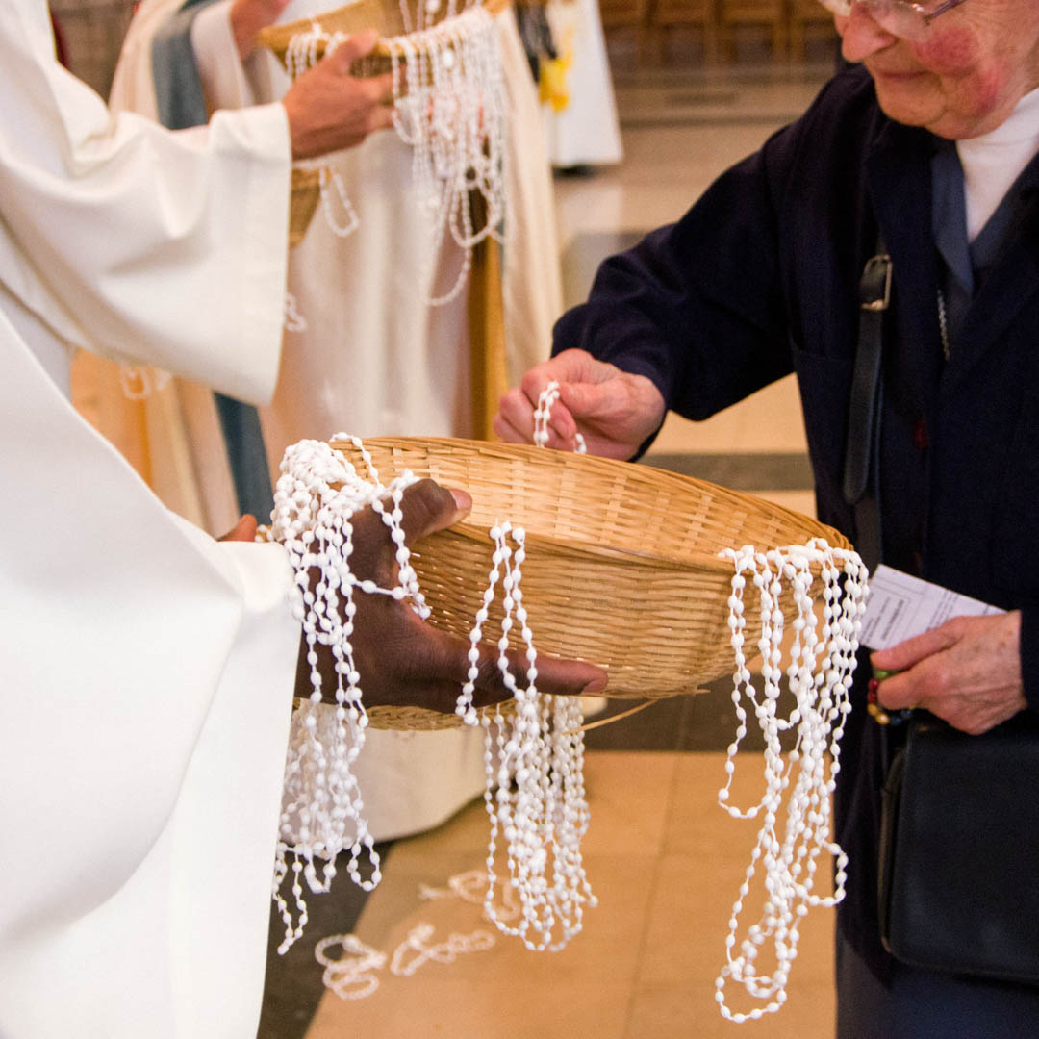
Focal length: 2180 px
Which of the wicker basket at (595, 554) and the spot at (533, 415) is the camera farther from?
The spot at (533, 415)

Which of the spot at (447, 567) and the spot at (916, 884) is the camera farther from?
The spot at (916, 884)

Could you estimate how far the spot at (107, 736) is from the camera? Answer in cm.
Roughly 126 cm

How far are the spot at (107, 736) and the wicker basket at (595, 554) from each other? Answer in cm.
Roughly 31 cm

